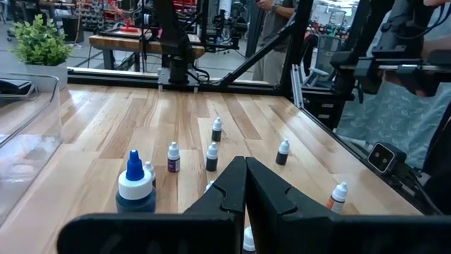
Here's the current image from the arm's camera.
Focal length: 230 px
toward the small bottle @ (173,152), the camera-relative depth direction for the blue-tipped bottle @ (135,195): farther
Horizontally, the blue-tipped bottle @ (135,195) falls on this side of the gripper in the photo: left
As seen in the photo, from the small bottle @ (173,152) the gripper is off to the right.
